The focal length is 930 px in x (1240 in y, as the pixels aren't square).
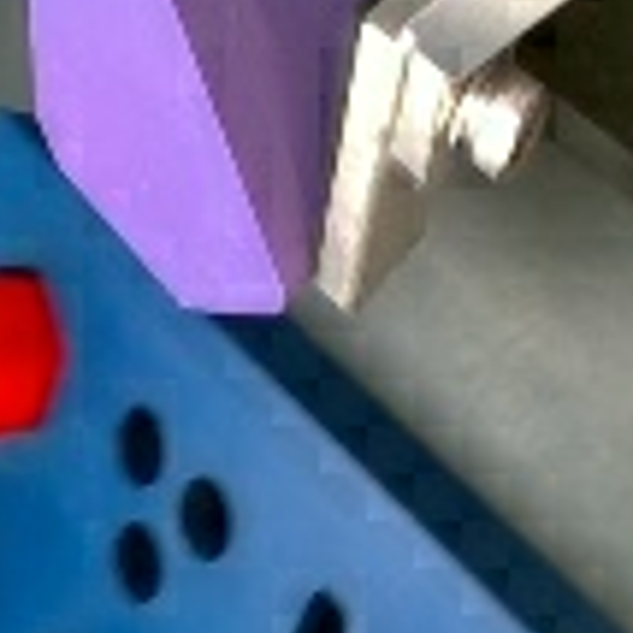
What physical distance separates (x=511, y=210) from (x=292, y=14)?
0.149 m

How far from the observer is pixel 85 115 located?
15.4 cm

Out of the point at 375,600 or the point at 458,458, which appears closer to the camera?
the point at 375,600

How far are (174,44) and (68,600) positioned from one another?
0.191 m

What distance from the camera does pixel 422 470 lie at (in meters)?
0.272

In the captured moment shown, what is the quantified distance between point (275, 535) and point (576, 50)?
128mm

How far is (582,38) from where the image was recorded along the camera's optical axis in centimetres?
26.3

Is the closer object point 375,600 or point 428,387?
point 375,600

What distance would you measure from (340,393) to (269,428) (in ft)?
0.105

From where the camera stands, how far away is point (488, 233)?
282mm

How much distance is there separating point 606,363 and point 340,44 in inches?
5.83

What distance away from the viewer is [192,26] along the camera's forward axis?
131mm

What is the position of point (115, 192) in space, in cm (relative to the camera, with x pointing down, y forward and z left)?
(-1.6, 15.9, 3.5)

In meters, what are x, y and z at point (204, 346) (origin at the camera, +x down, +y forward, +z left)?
(0.006, 0.264, 0.032)

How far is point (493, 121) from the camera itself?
0.114 m

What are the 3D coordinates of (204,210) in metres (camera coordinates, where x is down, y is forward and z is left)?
(-0.013, 0.146, 0.018)

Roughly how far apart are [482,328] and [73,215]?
126 mm

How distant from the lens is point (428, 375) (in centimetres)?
29.0

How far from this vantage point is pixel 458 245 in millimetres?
286

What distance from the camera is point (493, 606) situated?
23.3 cm
